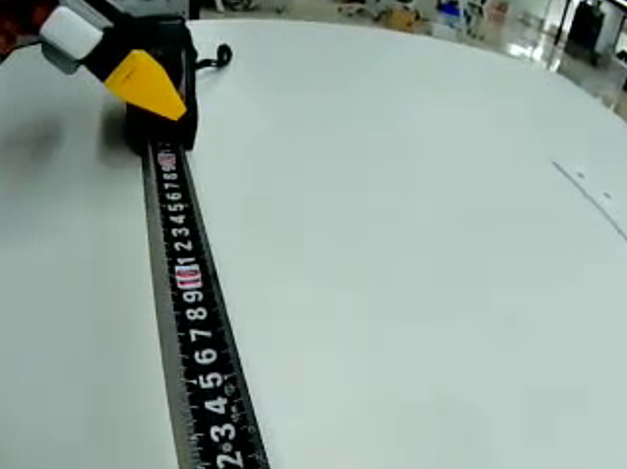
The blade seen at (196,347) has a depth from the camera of 0.14 metres.
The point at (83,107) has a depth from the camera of 0.30 metres.
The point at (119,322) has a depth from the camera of 0.15 metres.
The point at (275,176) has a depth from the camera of 0.25 metres.
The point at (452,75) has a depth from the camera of 0.52 metres.
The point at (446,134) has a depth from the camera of 0.35 metres.
